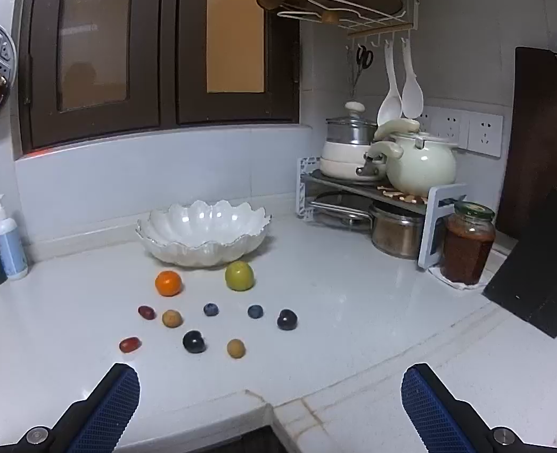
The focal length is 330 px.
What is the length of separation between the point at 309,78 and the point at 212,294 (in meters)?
0.678

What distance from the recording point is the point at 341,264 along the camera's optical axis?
64.3 cm

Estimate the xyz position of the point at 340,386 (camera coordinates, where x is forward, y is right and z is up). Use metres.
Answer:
(0.334, 0.071, -0.178)

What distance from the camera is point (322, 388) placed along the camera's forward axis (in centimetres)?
33.2

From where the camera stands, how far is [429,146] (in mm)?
606

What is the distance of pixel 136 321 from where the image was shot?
443 millimetres

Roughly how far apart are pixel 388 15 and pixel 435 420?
0.768 meters

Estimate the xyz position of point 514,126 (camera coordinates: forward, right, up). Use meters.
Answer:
(0.509, 0.464, 0.215)

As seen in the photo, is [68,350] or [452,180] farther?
[452,180]

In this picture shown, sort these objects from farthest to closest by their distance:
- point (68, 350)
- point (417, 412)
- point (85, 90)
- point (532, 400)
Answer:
1. point (85, 90)
2. point (68, 350)
3. point (532, 400)
4. point (417, 412)

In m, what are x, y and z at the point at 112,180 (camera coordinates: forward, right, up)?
(0.700, -0.387, 0.118)

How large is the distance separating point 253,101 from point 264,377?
29.35 inches

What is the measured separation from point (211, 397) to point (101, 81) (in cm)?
76.5

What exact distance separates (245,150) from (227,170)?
0.069m

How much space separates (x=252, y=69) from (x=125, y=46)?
14.04 inches

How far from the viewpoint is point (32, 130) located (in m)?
0.617

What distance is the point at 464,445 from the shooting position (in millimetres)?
60

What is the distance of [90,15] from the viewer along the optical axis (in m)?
0.606

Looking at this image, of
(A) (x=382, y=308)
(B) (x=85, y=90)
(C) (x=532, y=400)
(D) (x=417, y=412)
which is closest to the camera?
(D) (x=417, y=412)

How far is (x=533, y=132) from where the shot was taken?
1.545 ft

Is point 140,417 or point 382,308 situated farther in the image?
point 382,308

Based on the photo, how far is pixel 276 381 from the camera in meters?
0.343

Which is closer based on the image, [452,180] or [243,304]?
[243,304]
